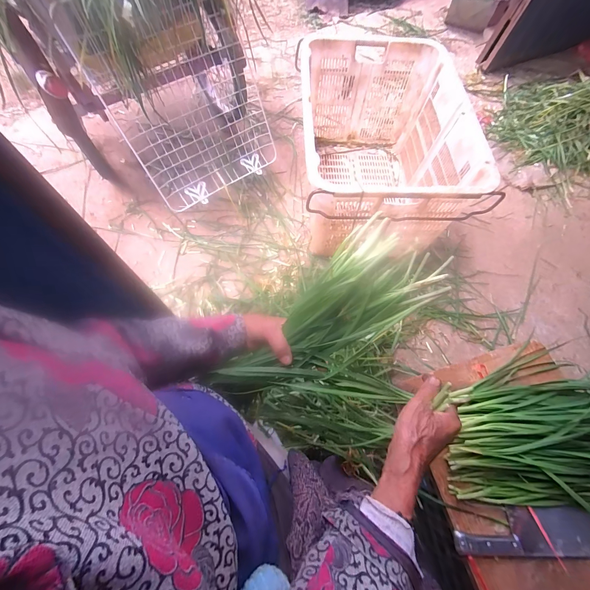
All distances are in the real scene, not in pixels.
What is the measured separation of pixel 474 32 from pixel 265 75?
1422 mm

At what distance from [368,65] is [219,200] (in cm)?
74.8

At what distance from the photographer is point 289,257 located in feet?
3.40

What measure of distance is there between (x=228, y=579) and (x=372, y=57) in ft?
4.59

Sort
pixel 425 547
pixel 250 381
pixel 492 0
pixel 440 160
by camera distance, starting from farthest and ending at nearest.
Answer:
pixel 492 0, pixel 440 160, pixel 425 547, pixel 250 381

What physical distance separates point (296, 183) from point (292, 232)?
277 mm

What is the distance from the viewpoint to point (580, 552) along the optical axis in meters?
0.49

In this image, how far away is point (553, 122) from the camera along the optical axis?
136.2 cm

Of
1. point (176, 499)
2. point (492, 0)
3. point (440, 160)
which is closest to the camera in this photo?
point (176, 499)

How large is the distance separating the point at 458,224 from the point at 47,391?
1331 mm

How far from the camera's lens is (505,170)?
131.0 cm

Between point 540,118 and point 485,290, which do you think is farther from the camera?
point 540,118

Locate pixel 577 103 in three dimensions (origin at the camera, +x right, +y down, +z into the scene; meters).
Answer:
(1.315, -0.894, 1.343)

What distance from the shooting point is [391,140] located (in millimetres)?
1304

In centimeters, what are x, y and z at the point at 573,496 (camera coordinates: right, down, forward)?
(48.1, 34.7, 49.8)

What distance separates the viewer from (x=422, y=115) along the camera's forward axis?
1.11m

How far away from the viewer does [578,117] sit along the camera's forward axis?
4.321ft

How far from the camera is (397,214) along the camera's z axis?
0.81 meters

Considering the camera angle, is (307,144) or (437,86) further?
(437,86)

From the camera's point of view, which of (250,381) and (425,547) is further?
(425,547)

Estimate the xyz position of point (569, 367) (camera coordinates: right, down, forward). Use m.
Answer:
(0.587, 0.156, 0.617)

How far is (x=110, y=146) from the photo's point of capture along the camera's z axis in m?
1.22

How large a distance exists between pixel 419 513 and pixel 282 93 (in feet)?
5.82
